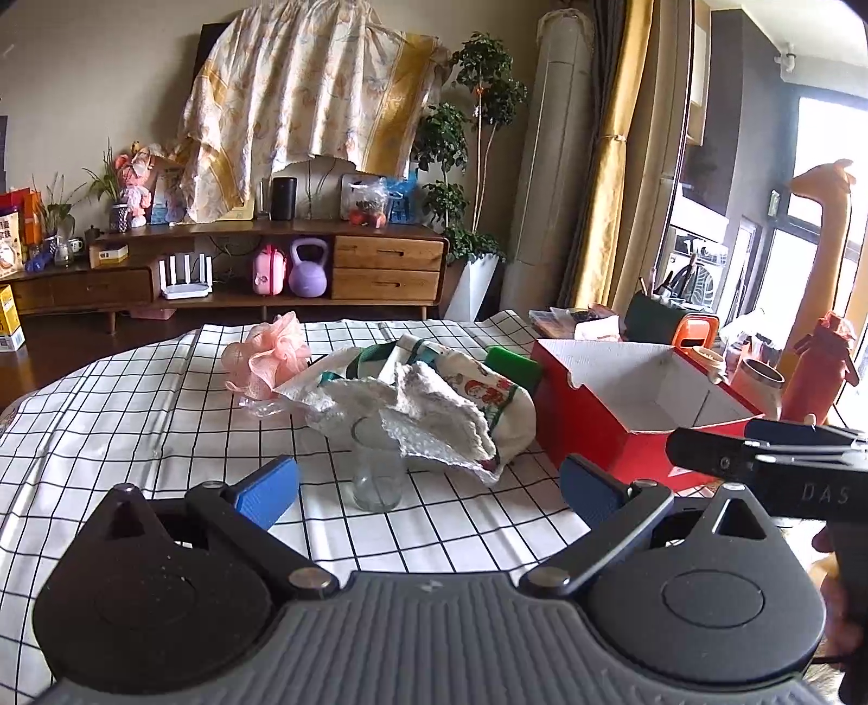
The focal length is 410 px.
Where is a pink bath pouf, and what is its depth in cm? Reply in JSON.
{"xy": [272, 351], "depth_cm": 45.9}
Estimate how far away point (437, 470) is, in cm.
42.1
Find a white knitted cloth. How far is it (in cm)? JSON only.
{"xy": [434, 402], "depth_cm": 32.5}
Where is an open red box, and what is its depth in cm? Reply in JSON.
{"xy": [623, 402], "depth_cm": 59.4}
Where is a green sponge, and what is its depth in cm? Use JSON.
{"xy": [512, 363], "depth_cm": 47.7}
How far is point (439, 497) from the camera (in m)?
0.385
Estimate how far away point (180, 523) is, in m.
0.081
